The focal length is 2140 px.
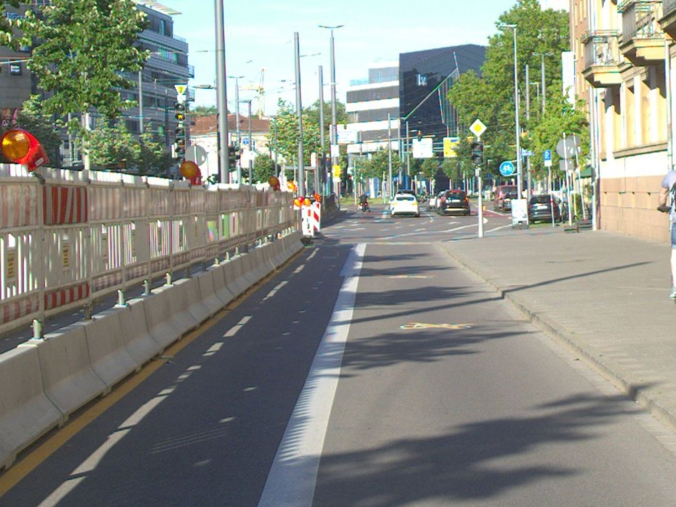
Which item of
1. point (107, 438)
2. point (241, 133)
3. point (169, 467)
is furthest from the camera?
point (241, 133)

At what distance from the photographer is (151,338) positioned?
18.0m

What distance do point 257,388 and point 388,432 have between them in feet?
9.62

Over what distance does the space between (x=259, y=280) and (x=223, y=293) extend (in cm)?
550

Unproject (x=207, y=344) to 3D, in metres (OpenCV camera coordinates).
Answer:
(-1.20, 0.84, 19.80)

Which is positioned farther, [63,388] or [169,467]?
[63,388]

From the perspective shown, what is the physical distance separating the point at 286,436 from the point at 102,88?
25459 millimetres

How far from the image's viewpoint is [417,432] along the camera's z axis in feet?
41.8

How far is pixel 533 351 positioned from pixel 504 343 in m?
1.20

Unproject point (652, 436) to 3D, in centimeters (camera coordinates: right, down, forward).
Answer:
(183, 106, 1240)

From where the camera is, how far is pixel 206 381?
16241 millimetres

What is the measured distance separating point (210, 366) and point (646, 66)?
41409 mm

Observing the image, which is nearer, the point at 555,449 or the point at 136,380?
the point at 555,449

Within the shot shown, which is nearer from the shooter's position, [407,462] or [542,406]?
[407,462]

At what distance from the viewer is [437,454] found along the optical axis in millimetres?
11667

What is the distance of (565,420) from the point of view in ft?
43.8

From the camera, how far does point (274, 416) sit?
13582 millimetres

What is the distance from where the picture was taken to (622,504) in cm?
990

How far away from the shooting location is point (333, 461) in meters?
11.5

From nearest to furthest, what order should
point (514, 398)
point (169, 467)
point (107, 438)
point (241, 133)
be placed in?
point (169, 467), point (107, 438), point (514, 398), point (241, 133)

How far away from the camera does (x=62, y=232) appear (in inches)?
553

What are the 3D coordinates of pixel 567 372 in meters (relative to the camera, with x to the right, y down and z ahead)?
(1.82, 0.94, 16.88)

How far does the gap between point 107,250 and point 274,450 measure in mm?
4555
